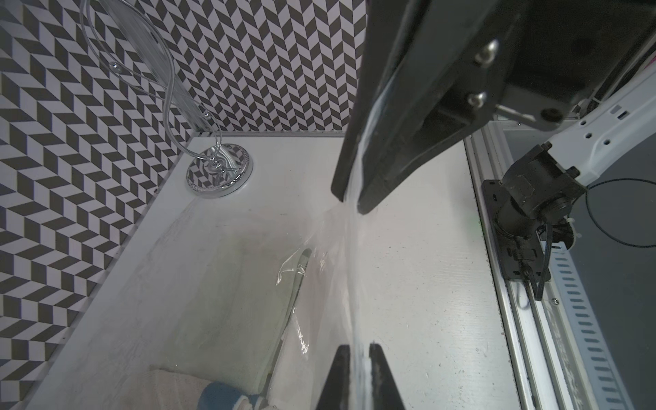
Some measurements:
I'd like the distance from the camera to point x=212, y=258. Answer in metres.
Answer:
0.413 metres from the camera.
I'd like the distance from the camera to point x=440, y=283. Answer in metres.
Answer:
0.363 metres from the camera.
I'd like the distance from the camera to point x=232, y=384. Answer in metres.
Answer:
0.307 metres from the camera.
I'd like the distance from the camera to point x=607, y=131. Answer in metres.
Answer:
0.235 metres from the camera.
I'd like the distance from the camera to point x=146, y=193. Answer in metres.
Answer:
0.528 metres from the camera.
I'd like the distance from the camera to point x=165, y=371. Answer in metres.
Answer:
0.330 metres from the camera.
